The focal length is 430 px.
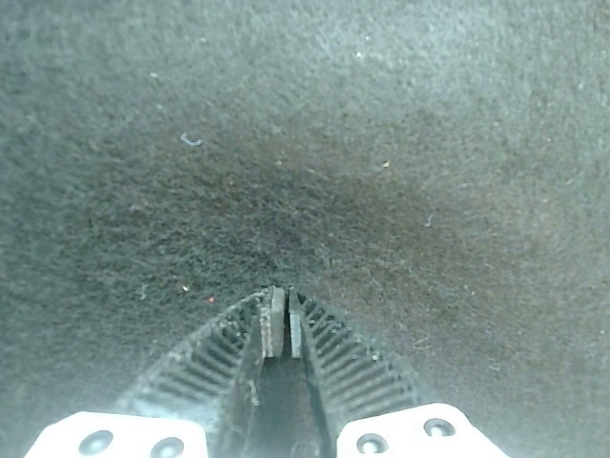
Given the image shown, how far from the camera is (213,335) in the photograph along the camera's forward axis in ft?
0.361

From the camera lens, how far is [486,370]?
0.114 meters

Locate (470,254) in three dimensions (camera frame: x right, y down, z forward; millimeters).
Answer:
(43, 8, 110)

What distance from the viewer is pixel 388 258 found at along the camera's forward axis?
109mm

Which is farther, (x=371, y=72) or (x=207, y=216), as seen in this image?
(x=207, y=216)

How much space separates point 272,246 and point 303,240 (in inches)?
0.66

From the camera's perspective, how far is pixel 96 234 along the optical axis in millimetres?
122

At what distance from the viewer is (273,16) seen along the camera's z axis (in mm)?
94

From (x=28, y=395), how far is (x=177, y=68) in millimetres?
104

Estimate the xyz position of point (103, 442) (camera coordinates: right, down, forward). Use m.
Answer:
(-0.037, 0.041, 0.081)

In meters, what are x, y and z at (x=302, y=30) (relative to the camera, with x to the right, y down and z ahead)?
(0.001, -0.044, 0.099)

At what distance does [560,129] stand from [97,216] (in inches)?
4.72

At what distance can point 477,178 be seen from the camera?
0.328 ft

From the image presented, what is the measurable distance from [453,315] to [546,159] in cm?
4.4

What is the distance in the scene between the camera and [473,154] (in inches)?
3.90

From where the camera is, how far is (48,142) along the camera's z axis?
11.8 cm

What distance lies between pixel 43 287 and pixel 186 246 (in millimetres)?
41

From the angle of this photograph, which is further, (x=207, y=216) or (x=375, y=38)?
(x=207, y=216)

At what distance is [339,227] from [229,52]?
0.049 metres

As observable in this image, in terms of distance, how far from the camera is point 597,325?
0.375 feet
